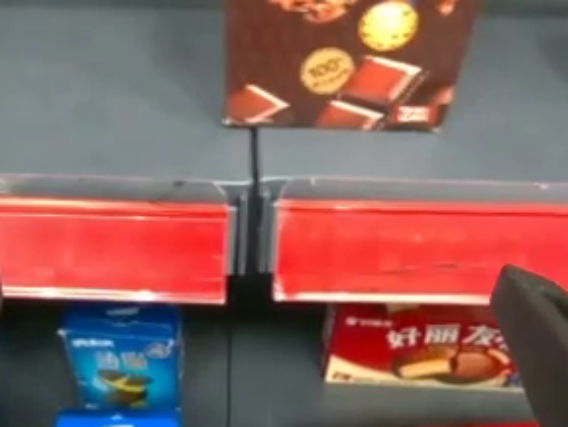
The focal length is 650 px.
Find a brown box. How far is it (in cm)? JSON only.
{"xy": [350, 18], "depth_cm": 22.1}
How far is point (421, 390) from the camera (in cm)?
64.3
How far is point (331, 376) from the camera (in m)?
0.64
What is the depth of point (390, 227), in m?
0.23
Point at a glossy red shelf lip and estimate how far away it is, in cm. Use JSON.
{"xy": [118, 250], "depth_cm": 24.2}
